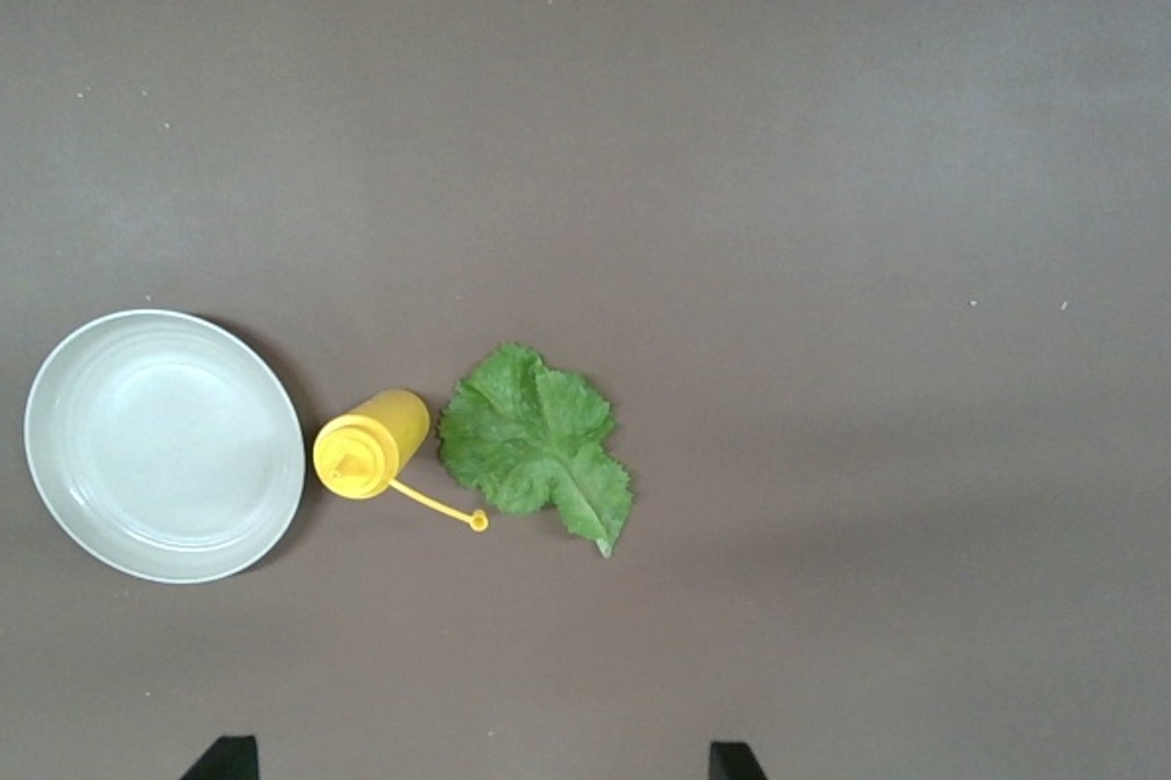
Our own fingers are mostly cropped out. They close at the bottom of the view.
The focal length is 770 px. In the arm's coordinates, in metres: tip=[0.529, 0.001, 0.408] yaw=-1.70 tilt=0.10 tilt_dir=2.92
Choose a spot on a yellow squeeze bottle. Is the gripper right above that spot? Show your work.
Yellow squeeze bottle: pixel (366, 445)
Spot straight below the gripper: (524, 444)
Offset right in the picture ~ -0.082 m
Offset up in the picture ~ 0.025 m
Picture right, in the arm's axes = (cos(yaw), sin(yaw)) = (cos(-1.70), sin(-1.70)) = (-0.129, -0.992)
Picture up, in the arm's axes = (-sin(yaw), cos(yaw)) = (0.992, -0.129)
Move = offset right * picture right + offset up * picture up = -0.082 * (-0.129, -0.992) + 0.025 * (0.992, -0.129) = (0.035, 0.078) m
Goal = tip + move = (0.529, 0.001) + (0.035, 0.078) = (0.564, 0.079) m
Distance to move = sqrt(0.035**2 + 0.078**2) = 0.085 m
Lined up (within 0.02 m)? 0.085 >= 0.02, so no
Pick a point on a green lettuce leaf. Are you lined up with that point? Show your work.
Green lettuce leaf: pixel (524, 427)
Spot straight below the gripper: (524, 444)
Offset right in the picture ~ -0.001 m
Offset up in the picture ~ 0.012 m
Picture right, in the arm's axes = (cos(yaw), sin(yaw)) = (cos(-1.70), sin(-1.70)) = (-0.129, -0.992)
Picture up, in the arm's axes = (-sin(yaw), cos(yaw)) = (0.992, -0.129)
Move = offset right * picture right + offset up * picture up = -0.001 * (-0.129, -0.992) + 0.012 * (0.992, -0.129) = (0.012, -0.001) m
Goal = tip + move = (0.529, 0.001) + (0.012, -0.001) = (0.541, 0.000) m
Distance to move = sqrt(0.012**2 + (-0.001)**2) = 0.012 m
Lined up (within 0.02 m)? 0.012 < 0.02, so yes
